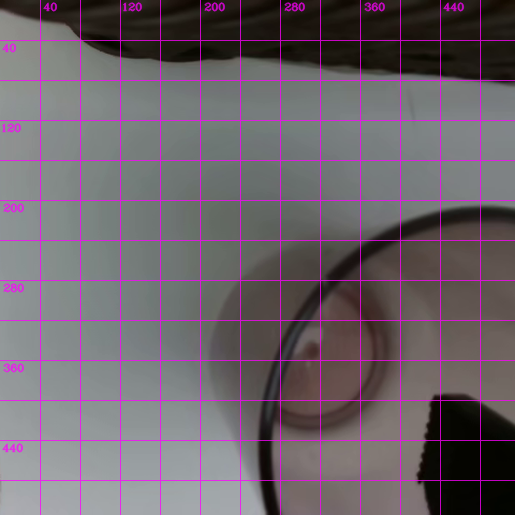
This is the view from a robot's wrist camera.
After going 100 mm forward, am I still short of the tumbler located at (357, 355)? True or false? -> false
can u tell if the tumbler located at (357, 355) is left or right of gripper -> right
